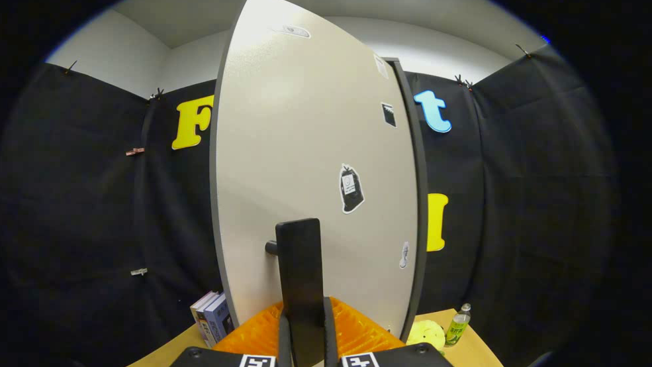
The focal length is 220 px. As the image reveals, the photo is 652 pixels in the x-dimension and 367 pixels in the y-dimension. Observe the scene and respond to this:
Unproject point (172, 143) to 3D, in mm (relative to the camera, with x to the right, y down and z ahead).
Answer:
(-733, -250, 850)

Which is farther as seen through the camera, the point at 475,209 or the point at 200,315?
the point at 475,209

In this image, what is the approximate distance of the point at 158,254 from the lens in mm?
759

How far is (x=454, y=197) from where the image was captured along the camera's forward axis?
0.889 m

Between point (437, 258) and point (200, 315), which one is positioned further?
point (437, 258)

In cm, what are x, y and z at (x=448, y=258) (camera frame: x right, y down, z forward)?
(60.2, 38.7, 87.0)

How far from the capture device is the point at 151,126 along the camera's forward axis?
828 mm

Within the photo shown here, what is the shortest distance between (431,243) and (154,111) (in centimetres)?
159.8

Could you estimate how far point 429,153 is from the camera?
2.960ft

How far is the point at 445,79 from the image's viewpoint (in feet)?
3.079

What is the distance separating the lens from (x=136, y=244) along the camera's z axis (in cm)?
70.2

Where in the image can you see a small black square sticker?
(388, 114)

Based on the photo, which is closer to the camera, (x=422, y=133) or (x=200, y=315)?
(x=200, y=315)

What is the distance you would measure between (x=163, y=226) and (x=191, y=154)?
0.418 meters

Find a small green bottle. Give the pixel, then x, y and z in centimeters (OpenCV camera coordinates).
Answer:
[458, 325], at (43.6, 48.4, 43.8)

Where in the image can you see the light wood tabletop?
(476,358)

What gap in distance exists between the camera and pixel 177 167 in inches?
33.15

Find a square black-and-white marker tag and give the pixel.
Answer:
[257, 364]

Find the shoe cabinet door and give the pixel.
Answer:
(304,159)

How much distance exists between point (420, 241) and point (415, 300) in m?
0.146

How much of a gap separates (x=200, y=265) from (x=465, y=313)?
3.554 ft

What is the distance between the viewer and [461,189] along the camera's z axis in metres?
0.891
